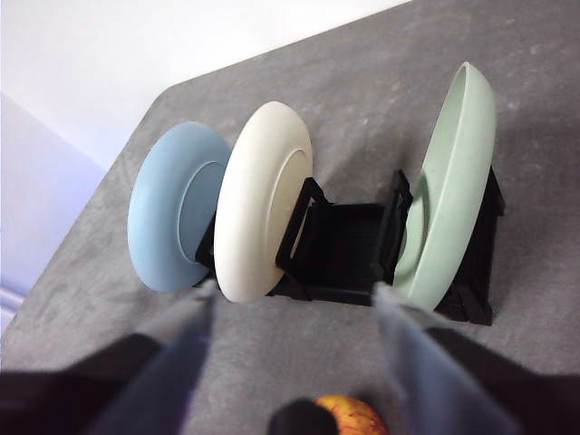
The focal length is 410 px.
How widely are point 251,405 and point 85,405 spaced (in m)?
0.377

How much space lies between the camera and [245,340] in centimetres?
45.4

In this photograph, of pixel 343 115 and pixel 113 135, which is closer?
pixel 343 115

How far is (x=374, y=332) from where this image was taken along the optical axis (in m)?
0.381

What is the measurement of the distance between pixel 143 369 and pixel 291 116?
0.319 m

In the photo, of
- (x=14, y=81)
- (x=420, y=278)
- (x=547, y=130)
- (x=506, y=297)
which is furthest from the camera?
(x=14, y=81)

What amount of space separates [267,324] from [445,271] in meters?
0.259

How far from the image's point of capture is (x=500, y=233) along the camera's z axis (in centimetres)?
36.8

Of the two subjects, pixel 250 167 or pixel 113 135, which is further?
pixel 113 135

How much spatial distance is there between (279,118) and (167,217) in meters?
0.152

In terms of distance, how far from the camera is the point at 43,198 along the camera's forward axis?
138.1cm

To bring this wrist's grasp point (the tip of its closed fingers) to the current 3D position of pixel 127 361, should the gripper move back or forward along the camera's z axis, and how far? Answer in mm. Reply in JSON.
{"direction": "back", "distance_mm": 51}

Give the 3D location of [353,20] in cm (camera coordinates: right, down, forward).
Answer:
(10.0, -34.8, 72.9)

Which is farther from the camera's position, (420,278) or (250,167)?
(250,167)

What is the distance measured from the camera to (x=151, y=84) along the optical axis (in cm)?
106.2

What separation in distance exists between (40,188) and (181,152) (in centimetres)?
121.7

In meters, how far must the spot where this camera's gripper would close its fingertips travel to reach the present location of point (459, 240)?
0.135

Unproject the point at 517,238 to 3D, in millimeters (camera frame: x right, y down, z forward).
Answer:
(191, 20, 358)

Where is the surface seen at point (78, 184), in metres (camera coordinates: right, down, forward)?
(-0.784, -0.114, 1.471)

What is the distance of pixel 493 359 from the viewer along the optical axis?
8.7 cm

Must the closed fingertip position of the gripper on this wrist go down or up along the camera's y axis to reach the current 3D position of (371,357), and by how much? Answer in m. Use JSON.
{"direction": "down", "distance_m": 0.102}

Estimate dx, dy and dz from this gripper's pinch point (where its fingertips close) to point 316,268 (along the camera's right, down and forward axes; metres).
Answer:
(0.021, 0.032, 0.313)

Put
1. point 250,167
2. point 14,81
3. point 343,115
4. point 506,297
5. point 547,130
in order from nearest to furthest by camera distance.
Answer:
point 250,167 → point 506,297 → point 547,130 → point 343,115 → point 14,81

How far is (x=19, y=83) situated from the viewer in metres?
1.221

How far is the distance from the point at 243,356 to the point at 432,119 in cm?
35.2

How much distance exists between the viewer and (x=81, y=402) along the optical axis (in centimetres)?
6.2

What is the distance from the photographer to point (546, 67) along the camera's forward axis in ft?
1.452
